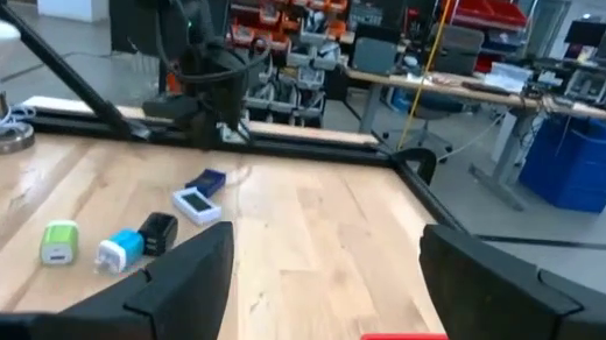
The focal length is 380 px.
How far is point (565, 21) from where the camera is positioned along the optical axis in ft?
16.127

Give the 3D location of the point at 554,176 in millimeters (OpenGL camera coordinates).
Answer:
(1937, -50, -2968)

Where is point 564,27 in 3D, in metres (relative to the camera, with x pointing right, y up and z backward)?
(3.346, 1.829, -4.929)

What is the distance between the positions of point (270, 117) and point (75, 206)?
1.923 metres

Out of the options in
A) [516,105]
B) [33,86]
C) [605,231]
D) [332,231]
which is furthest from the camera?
[33,86]

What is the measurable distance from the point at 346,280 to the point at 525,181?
3.369 m

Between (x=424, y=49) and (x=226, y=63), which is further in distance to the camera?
(x=424, y=49)

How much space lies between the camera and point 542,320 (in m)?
0.062

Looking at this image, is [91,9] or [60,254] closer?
[60,254]

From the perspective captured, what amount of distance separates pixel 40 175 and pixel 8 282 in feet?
0.690

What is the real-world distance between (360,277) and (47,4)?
559.0cm

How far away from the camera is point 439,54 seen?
318.0 cm

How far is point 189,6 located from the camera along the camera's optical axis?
395 millimetres

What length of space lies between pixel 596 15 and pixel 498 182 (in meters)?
3.528

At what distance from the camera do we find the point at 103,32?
16.028 ft

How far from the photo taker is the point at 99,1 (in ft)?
14.900

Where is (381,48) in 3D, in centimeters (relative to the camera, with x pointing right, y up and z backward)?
(45.4, 70.7, -221.1)

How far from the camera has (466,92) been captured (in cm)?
236.1

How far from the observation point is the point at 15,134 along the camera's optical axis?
54.2 centimetres

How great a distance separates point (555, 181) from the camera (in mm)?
2958

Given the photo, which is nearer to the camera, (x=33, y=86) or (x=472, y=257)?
(x=472, y=257)

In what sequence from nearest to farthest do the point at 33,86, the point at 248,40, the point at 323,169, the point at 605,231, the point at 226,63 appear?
the point at 226,63 → the point at 323,169 → the point at 248,40 → the point at 605,231 → the point at 33,86

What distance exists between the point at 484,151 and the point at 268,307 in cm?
400.6
